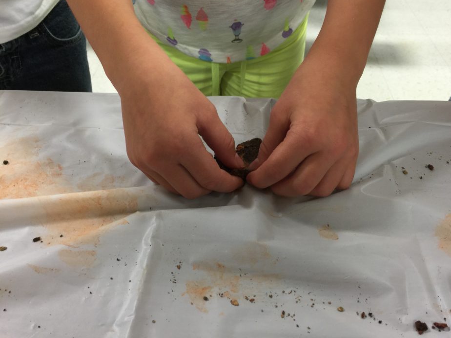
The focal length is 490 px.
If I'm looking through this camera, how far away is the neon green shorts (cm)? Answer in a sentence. The picture puts the neon green shorts at a depth of 55.4 centimetres.
